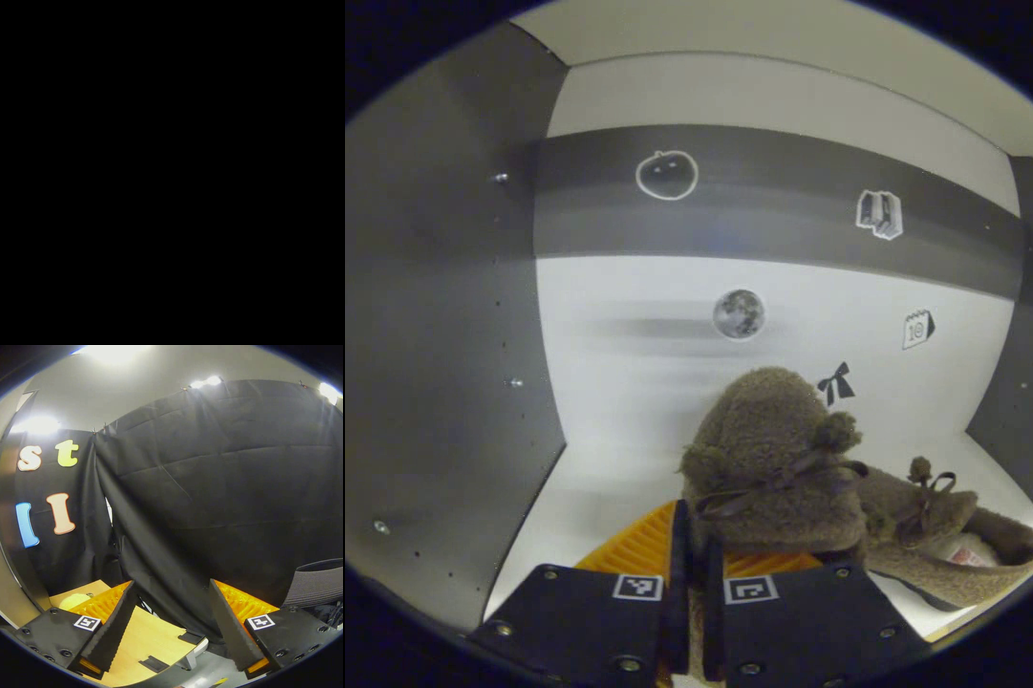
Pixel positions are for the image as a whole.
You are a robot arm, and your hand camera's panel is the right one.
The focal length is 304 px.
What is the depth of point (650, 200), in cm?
19.6
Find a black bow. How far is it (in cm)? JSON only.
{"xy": [841, 383], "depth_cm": 25.2}
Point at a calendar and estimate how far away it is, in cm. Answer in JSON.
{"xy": [918, 328], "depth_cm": 22.6}
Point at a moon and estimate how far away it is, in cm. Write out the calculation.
Position in the image: (739, 313)
Edge pixels: (711, 314), (765, 314)
Span in pixels = 765 − 711 = 54 px
True span ≈ 4.1 cm
Depth = focal length × true span ÷ span in pixels = 304 × 4.1 ÷ 54 = 23.1 cm
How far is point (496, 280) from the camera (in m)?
0.16
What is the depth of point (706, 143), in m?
0.17
